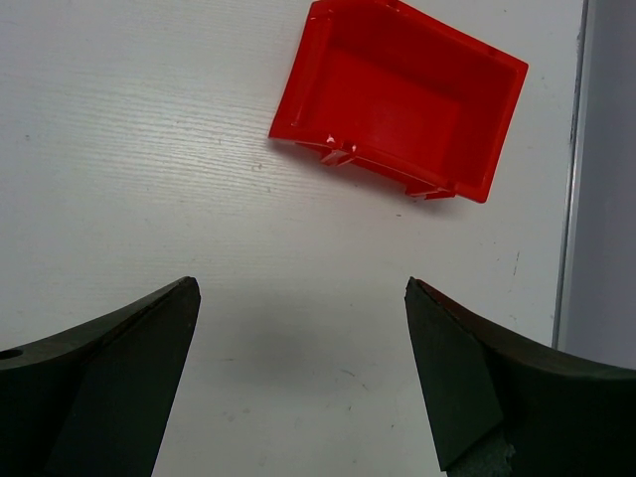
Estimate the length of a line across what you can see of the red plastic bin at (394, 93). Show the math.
Actual size ≈ 18.1 cm
Opposite edges: (295, 62), (506, 131)
Apparent size = √((506 − 295)² + (131 − 62)²) = 222 px
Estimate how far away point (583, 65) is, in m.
0.415
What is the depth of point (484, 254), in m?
0.402
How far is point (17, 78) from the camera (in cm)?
30.8
